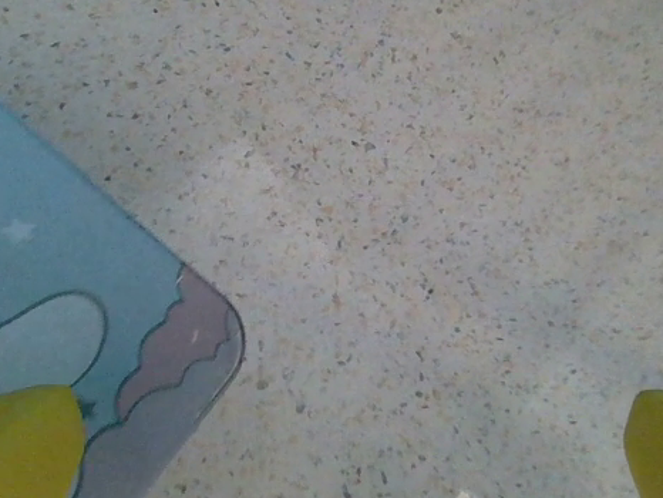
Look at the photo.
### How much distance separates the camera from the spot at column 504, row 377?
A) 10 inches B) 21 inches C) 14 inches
A

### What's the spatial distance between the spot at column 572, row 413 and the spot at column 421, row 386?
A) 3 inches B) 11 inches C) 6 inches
A

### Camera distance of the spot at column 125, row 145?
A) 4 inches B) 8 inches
B

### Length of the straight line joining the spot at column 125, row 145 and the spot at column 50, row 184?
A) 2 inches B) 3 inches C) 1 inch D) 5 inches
B

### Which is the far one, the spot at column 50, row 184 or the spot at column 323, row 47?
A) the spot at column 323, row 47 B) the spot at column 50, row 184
A

